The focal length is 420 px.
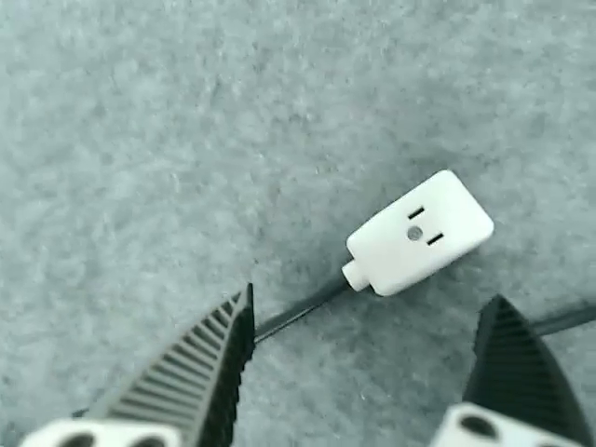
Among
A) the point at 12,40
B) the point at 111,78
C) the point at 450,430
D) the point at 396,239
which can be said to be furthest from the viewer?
the point at 12,40

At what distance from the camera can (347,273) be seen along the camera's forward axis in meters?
0.171

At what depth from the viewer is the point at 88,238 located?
0.214 metres

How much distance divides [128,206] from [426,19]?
17.8 centimetres

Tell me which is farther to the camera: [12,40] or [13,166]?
[12,40]

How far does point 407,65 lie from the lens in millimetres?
207

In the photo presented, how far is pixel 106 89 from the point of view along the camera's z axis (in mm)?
239

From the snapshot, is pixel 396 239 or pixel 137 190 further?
pixel 137 190

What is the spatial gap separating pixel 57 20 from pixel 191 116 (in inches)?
4.81

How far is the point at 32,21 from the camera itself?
0.869ft

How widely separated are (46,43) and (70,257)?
0.461 ft

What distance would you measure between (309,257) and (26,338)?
5.71 inches

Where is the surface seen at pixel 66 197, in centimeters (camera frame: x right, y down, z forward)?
(-12.2, -1.4, 22.3)

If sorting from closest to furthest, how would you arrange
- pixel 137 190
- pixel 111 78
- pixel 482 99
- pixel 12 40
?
pixel 482 99
pixel 137 190
pixel 111 78
pixel 12 40

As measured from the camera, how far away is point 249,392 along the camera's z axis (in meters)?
0.179

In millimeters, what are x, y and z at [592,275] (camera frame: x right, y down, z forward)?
(117, 20, 165)

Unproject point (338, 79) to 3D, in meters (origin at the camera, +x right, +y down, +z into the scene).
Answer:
(0.021, -0.073, 0.212)

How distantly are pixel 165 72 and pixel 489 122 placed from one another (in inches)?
6.71

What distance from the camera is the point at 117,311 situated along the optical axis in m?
0.200

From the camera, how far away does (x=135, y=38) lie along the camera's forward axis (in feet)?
0.804

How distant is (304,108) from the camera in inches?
8.31

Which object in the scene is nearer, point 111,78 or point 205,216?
point 205,216

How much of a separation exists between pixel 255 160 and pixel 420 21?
0.357 feet
